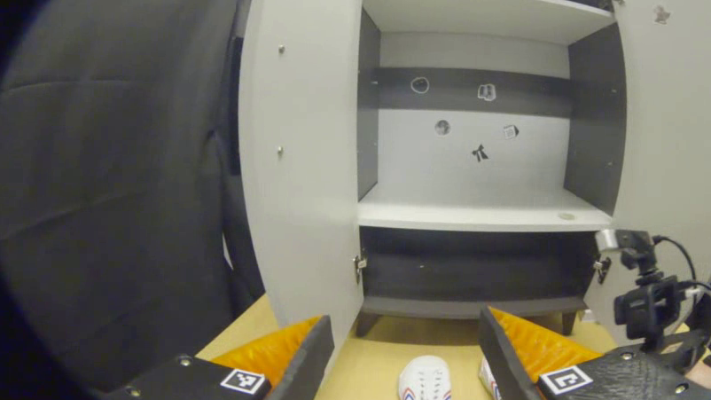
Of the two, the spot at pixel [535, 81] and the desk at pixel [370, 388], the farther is the spot at pixel [535, 81].
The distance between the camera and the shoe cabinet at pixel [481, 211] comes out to 48 centimeters.
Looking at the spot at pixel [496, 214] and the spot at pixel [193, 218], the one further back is the spot at pixel [193, 218].
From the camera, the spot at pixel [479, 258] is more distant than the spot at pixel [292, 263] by 37 centimeters.
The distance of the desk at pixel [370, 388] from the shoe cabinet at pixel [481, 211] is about 44 centimeters.
